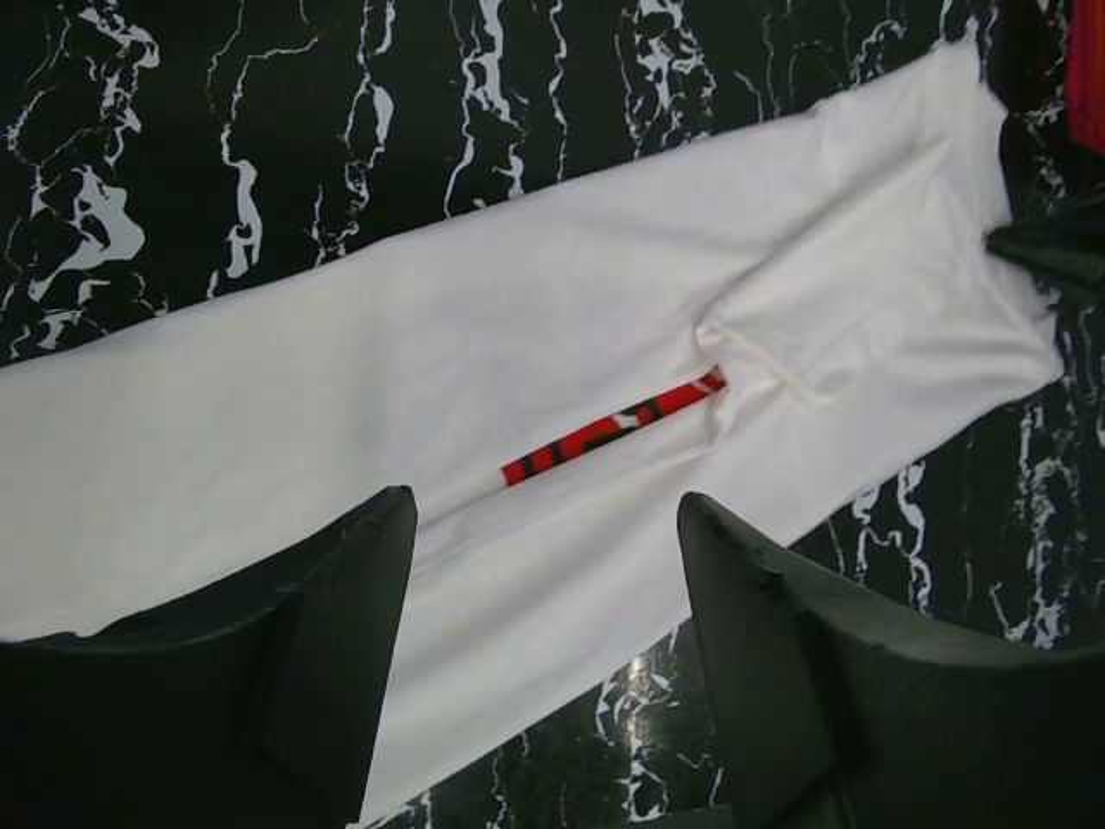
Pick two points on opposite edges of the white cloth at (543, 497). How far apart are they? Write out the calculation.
Real span: about 25.3 cm
Opposite edges: (449, 221), (604, 675)
Span in pixels = sqrt((604 - 449)^2 + (675 - 221)^2) = 480 px
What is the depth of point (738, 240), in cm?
39.2
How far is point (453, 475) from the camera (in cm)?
33.4
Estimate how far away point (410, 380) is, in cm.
32.6
